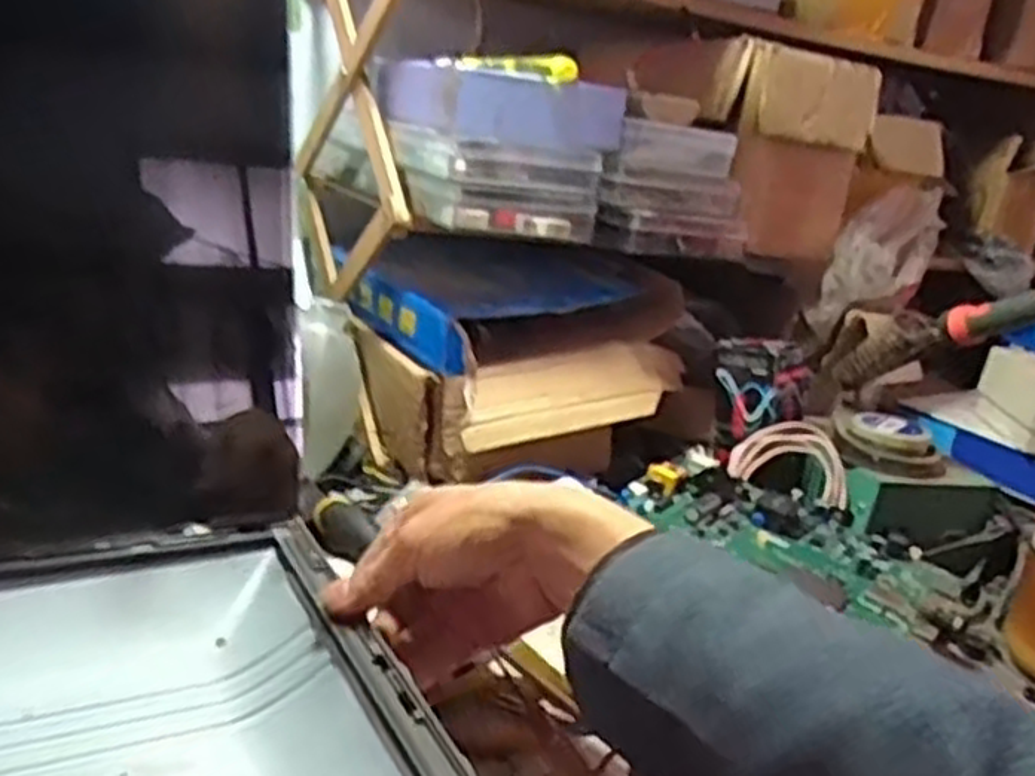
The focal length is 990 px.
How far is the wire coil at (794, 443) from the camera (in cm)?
71.2
